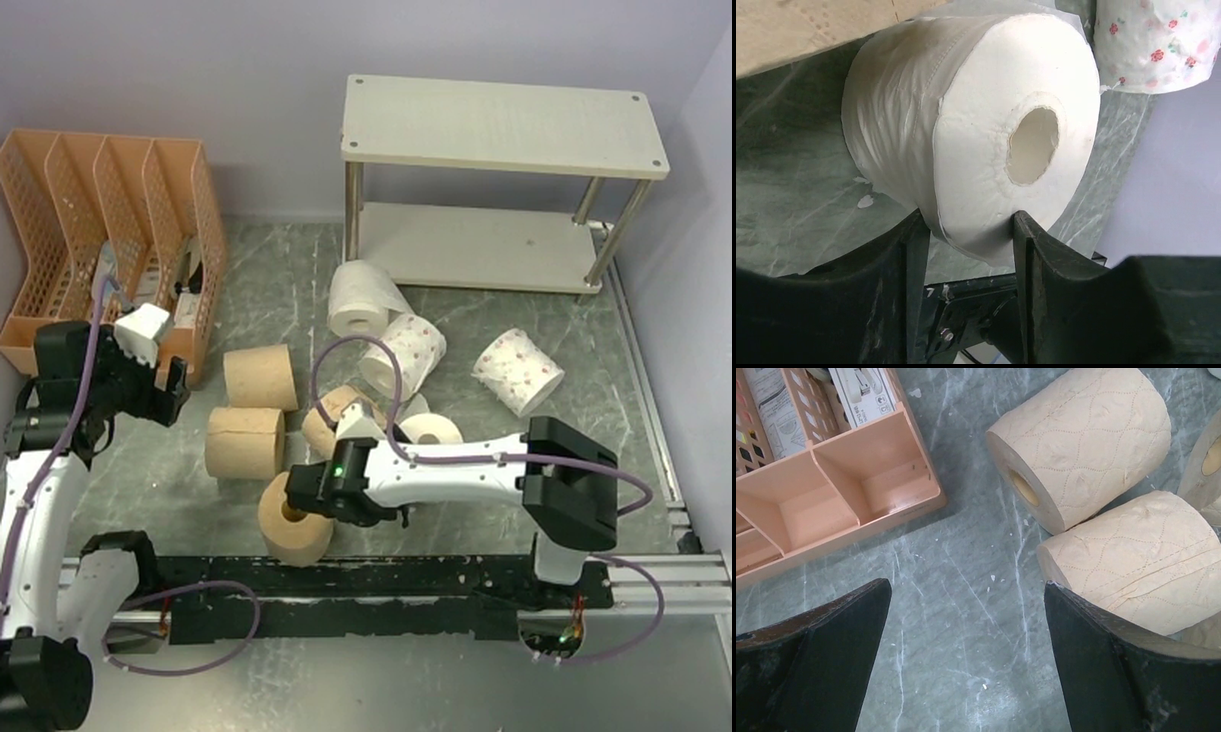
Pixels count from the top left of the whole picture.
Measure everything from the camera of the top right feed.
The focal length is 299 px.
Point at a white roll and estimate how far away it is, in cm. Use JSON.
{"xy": [948, 129], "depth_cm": 10.3}
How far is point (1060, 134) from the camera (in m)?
0.142
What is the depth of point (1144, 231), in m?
0.514
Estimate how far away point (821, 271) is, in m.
0.074
